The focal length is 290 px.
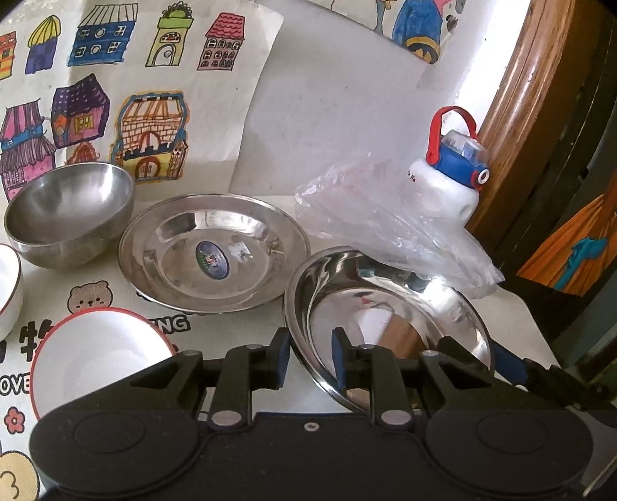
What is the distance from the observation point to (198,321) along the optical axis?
0.189m

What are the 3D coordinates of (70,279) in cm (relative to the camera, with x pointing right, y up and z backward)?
(-19.0, -1.0, -16.7)

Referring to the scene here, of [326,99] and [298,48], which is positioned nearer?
[298,48]

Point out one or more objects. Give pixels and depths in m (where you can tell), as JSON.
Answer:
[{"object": "steel plate", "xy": [386, 308], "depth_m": 0.232}, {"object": "plastic bag", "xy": [390, 216]}]

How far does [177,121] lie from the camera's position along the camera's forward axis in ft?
0.763

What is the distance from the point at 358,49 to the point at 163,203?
0.897 ft

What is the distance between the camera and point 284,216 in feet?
0.875

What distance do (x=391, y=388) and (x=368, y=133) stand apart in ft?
1.188

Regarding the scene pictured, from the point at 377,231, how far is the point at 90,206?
0.866ft

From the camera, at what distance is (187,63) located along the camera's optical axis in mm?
196

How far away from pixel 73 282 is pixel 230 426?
0.202 meters

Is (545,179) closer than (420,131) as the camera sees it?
No

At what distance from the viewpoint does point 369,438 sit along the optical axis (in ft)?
0.174

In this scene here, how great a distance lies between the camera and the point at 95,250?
0.165 metres

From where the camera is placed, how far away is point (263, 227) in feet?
0.873

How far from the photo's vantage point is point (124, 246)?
187 millimetres

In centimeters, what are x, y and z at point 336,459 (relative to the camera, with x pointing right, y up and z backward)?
(0.5, -3.8, -4.7)

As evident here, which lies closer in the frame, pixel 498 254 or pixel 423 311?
pixel 423 311
